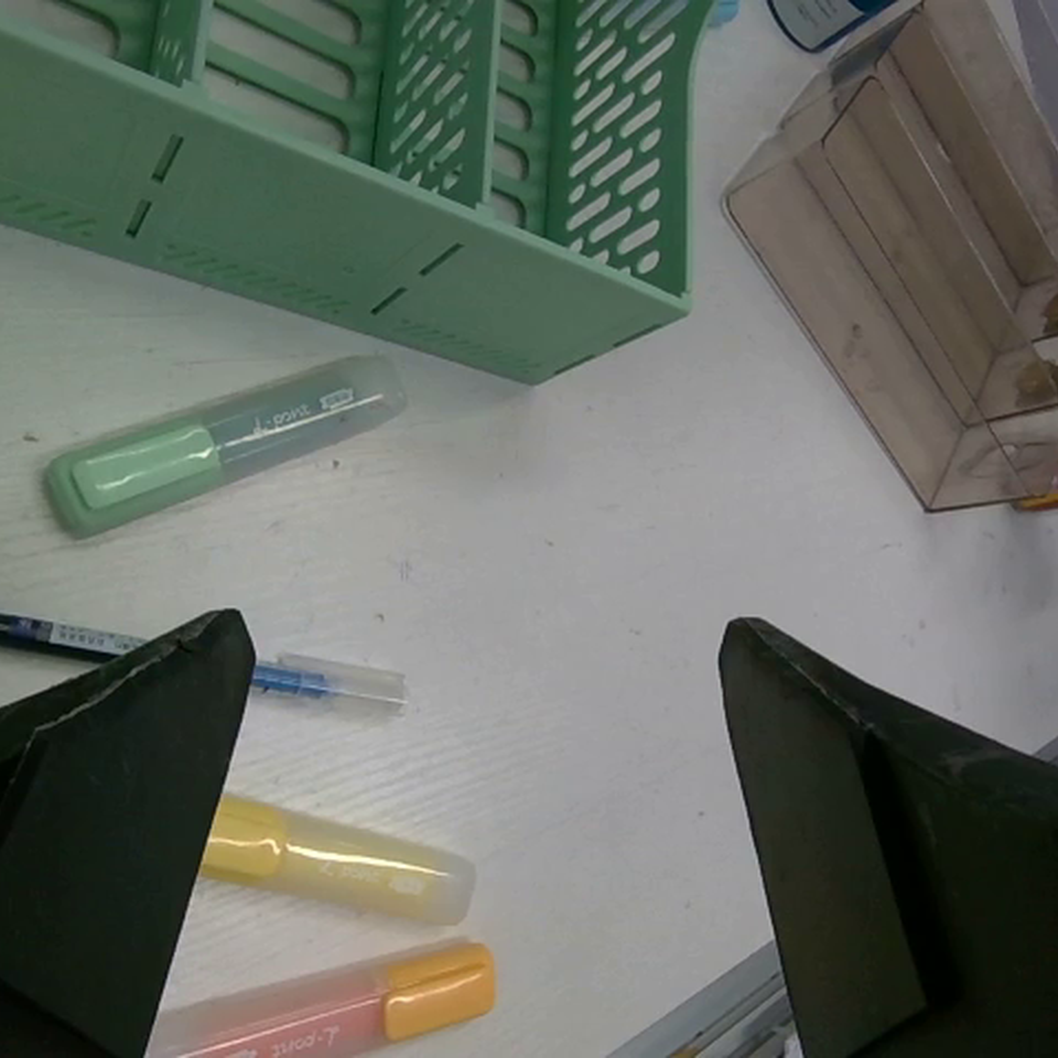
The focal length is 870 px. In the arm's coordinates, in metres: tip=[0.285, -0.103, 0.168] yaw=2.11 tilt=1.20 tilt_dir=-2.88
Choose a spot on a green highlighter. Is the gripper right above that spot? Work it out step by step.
Green highlighter: pixel (148, 468)
Spot straight below the gripper: (220, 676)
Offset right in the image ≈ -0.030 m
Offset up in the image ≈ 0.059 m
Image right, in the arm's axes = (cos(yaw), sin(yaw)) = (cos(2.11), sin(2.11)) = (-0.513, 0.858)
Image up, in the arm's axes = (-sin(yaw), cos(yaw)) = (-0.858, -0.513)
Move = offset right · image right + offset up · image up = -0.030 · (-0.513, 0.858) + 0.059 · (-0.858, -0.513) = (-0.035, -0.056) m
New position = tip + move = (0.285, -0.103) + (-0.035, -0.056) = (0.250, -0.159) m
Length of the move = √((-0.035)² + (-0.056)²) = 0.066 m
Lined up (within 0.02 m)? 0.066 ≥ 0.02, so no
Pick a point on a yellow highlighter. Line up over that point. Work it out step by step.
Yellow highlighter: pixel (261, 847)
Spot straight below the gripper: (220, 676)
Offset right in the image ≈ 0.012 m
Offset up in the image ≈ -0.050 m
Image right, in the arm's axes = (cos(yaw), sin(yaw)) = (cos(2.11), sin(2.11)) = (-0.513, 0.858)
Image up, in the arm's axes = (-sin(yaw), cos(yaw)) = (-0.858, -0.513)
Move = offset right · image right + offset up · image up = 0.012 · (-0.513, 0.858) + (-0.050) · (-0.858, -0.513) = (0.037, 0.036) m
New position = tip + move = (0.285, -0.103) + (0.037, 0.036) = (0.322, -0.067) m
Length of the move = √(0.037² + 0.036²) = 0.052 m
Lined up to begin with (within 0.02 m)? 0.052 ≥ 0.02, so no
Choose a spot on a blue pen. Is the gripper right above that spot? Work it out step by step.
Blue pen: pixel (300, 677)
Spot straight below the gripper: (220, 676)
Offset right in the image ≈ 0.024 m
Offset up in the image ≈ 0.001 m
Image right, in the arm's axes = (cos(yaw), sin(yaw)) = (cos(2.11), sin(2.11)) = (-0.513, 0.858)
Image up, in the arm's axes = (-sin(yaw), cos(yaw)) = (-0.858, -0.513)
Move = offset right · image right + offset up · image up = 0.024 · (-0.513, 0.858) + 0.001 · (-0.858, -0.513) = (-0.013, 0.020) m
New position = tip + move = (0.285, -0.103) + (-0.013, 0.020) = (0.272, -0.083) m
Length of the move = √((-0.013)² + 0.020²) = 0.024 m
Lined up (within 0.02 m)? 0.024 ≥ 0.02, so no
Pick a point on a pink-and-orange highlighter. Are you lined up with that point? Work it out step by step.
Pink-and-orange highlighter: pixel (349, 1012)
Spot straight below the gripper: (220, 676)
Offset right in the image ≈ 0.045 m
Offset up in the image ≈ -0.103 m
Image right, in the arm's axes = (cos(yaw), sin(yaw)) = (cos(2.11), sin(2.11)) = (-0.513, 0.858)
Image up, in the arm's axes = (-sin(yaw), cos(yaw)) = (-0.858, -0.513)
Move = offset right · image right + offset up · image up = 0.045 · (-0.513, 0.858) + (-0.103) · (-0.858, -0.513) = (0.065, 0.091) m
New position = tip + move = (0.285, -0.103) + (0.065, 0.091) = (0.350, -0.012) m
Length of the move = √(0.065² + 0.091²) = 0.112 m
Lined up (within 0.02 m)? 0.112 ≥ 0.02, so no
